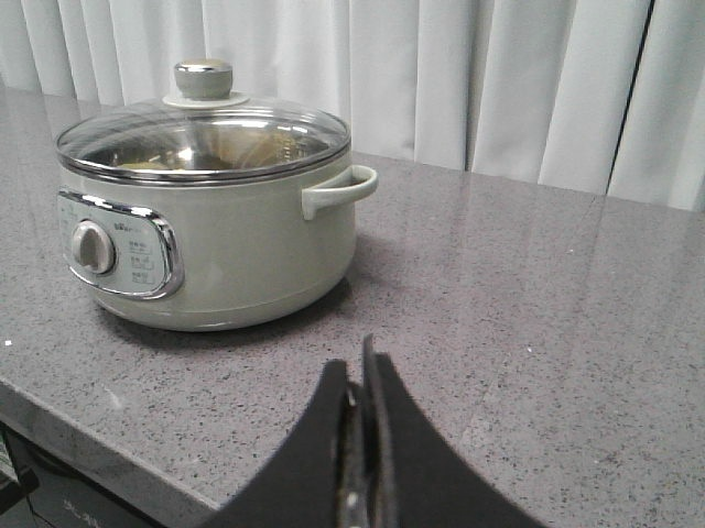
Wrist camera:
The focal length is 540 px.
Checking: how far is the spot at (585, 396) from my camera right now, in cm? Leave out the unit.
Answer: 38
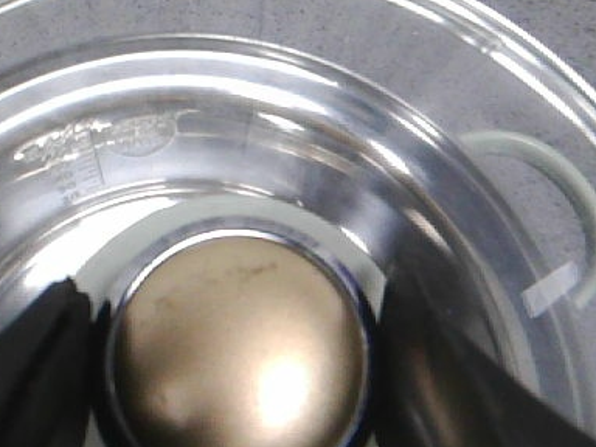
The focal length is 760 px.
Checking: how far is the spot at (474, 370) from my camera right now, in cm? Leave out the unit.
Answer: 9
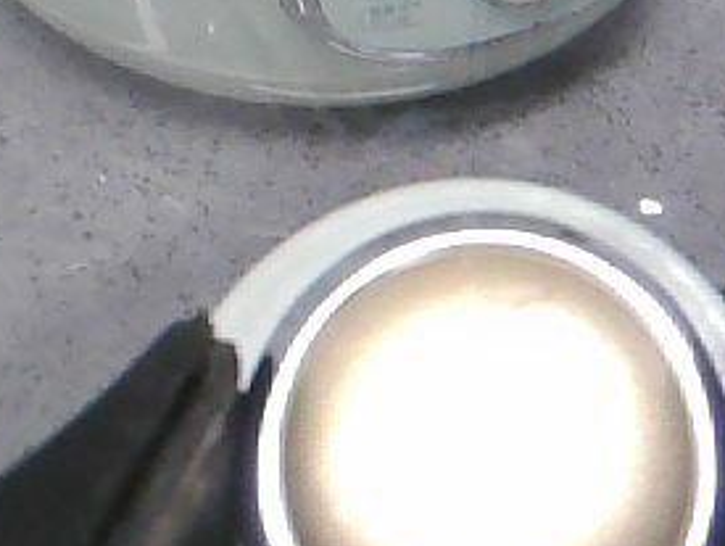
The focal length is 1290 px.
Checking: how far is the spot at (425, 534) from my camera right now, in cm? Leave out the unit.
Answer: 11
